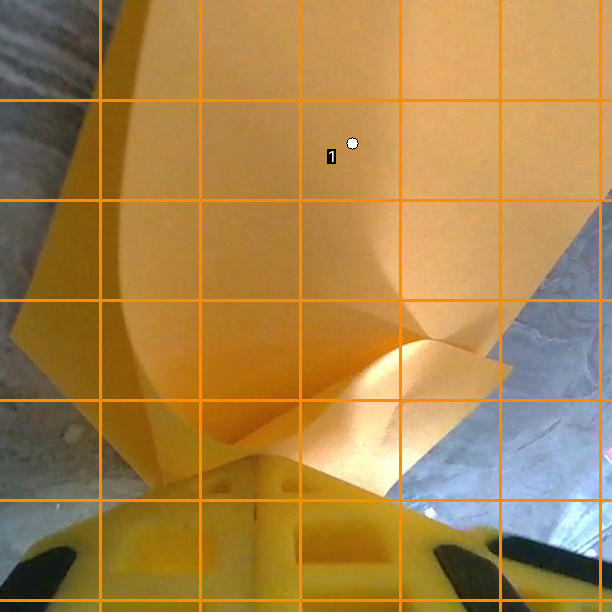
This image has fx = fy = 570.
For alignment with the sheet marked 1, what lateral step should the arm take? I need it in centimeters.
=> 1.1 to the right
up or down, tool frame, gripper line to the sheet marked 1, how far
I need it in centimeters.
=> 5.7 up
